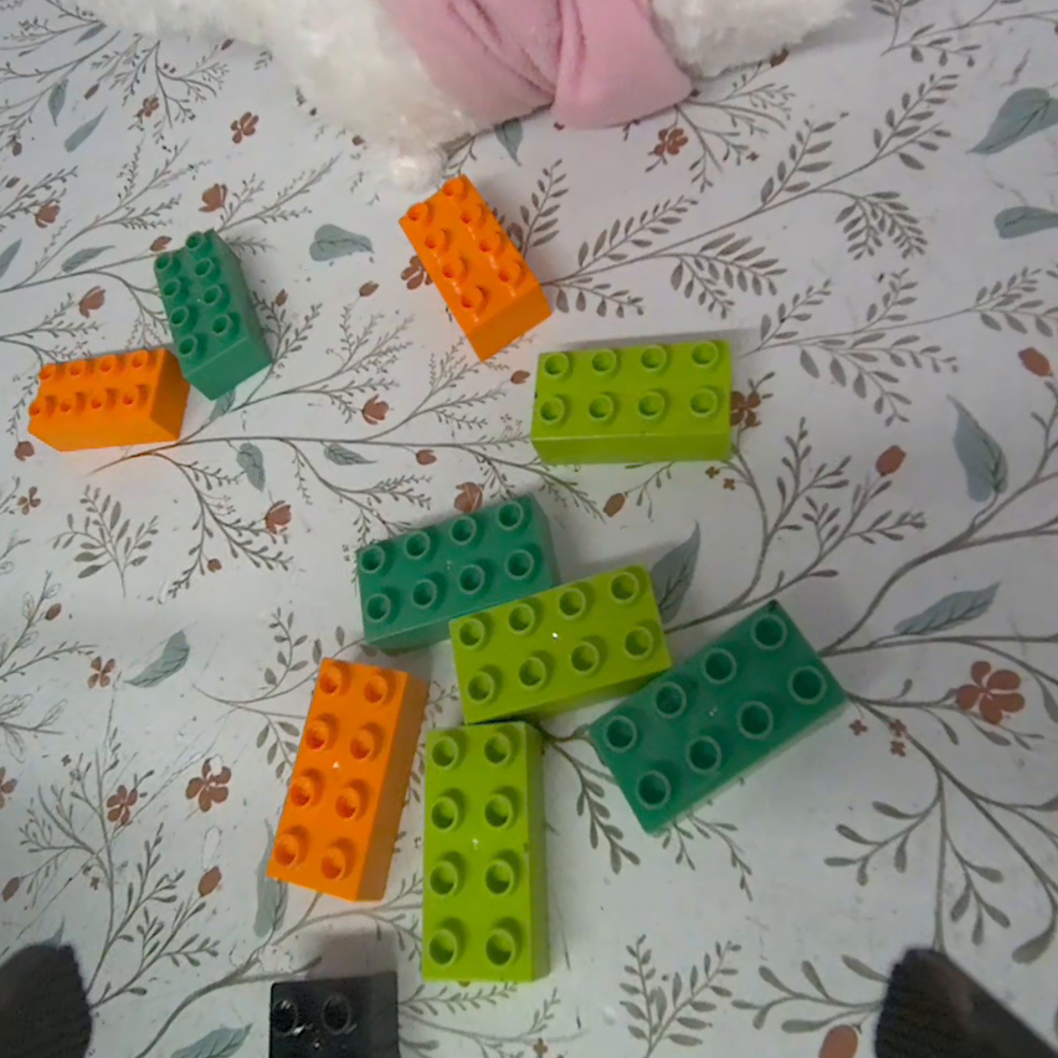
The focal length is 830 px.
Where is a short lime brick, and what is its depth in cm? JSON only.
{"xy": [481, 928], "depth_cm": 22.9}
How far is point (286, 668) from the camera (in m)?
0.302
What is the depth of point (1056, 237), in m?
0.271
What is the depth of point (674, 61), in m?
0.296
